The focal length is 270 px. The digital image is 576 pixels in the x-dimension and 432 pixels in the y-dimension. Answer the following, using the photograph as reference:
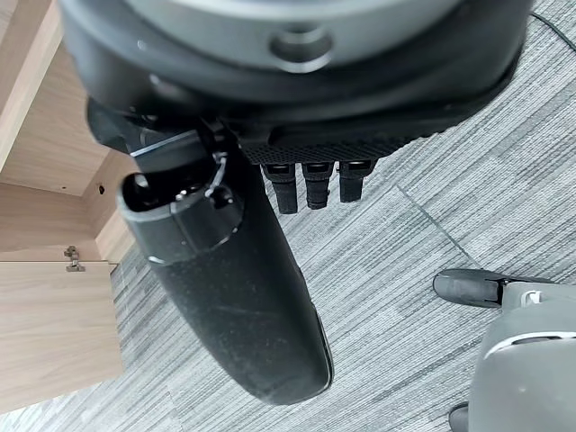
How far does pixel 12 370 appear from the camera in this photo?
2.431 feet

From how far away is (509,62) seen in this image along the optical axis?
55mm

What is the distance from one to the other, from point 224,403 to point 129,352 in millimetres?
504

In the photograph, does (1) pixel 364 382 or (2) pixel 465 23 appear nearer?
(2) pixel 465 23

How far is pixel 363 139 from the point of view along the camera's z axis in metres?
0.07

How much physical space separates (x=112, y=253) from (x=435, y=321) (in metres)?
1.15

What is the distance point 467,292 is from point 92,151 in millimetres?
1182

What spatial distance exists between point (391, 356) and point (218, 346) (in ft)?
1.90

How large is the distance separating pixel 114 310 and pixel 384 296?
0.99 meters

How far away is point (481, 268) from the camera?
0.49 m

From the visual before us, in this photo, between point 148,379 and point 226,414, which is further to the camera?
point 148,379

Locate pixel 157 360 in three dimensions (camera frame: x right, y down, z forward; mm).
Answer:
(-483, 508, 1021)

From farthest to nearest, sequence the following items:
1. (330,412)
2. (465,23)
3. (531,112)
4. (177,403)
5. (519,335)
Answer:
(177,403) → (330,412) → (531,112) → (519,335) → (465,23)

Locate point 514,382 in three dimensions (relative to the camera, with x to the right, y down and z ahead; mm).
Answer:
(159, 110, 187)

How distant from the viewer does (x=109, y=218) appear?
1.05 meters

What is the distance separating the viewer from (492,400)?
19.2 cm

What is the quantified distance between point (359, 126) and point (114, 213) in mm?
1195

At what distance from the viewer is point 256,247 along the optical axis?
7.5 cm

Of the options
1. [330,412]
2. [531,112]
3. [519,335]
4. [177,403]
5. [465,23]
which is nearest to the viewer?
[465,23]

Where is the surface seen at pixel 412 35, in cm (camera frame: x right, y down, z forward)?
(2.1, -3.2, 4.5)

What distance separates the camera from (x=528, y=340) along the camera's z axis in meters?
0.20

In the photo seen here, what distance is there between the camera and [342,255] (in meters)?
0.63

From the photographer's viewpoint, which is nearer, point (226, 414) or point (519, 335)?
point (519, 335)
